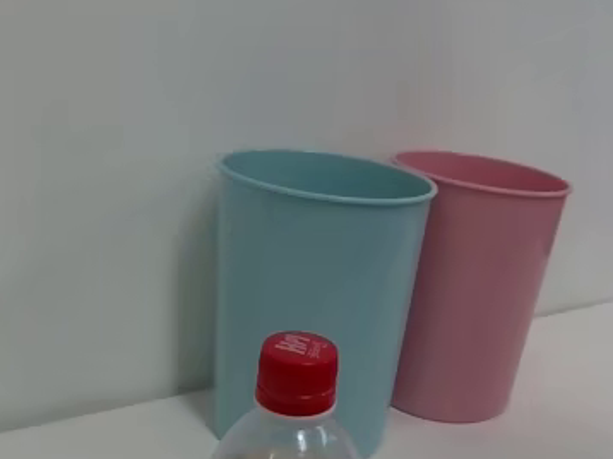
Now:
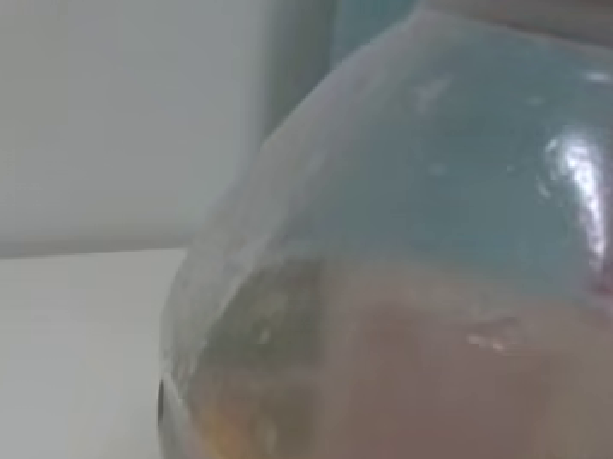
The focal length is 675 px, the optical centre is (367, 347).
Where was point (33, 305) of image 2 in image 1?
out of view
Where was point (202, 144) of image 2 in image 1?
[137, 341]
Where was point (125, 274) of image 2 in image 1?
[94, 433]
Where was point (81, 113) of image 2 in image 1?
[59, 336]
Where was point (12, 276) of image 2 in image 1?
[20, 444]
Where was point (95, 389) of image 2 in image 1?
out of view
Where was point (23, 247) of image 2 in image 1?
[20, 423]
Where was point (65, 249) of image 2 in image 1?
[48, 420]
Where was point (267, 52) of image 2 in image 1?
[175, 282]
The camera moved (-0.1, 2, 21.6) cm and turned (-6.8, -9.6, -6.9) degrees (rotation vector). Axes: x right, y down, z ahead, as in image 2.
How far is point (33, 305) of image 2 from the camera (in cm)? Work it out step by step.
In image 1: out of view, so can't triangulate
Estimated depth ~ 31.4 cm
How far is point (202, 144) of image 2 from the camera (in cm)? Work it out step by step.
In image 1: (137, 341)
Lens distortion: small
Without the rotation = (137, 341) rotated by (6.8, 9.6, 6.9) degrees = (263, 242)
Disparity in y = 242 - 144 = 98 px
Pixels from centre = 242 - 347 = -105 px
Depth = (focal length * move down - pixels from centre * move ahead) / disparity = (675 * 2 - (-105) * 21.6) / 98 = (1350 - (-2268)) / 98 = 3618 / 98 = 36.9 cm
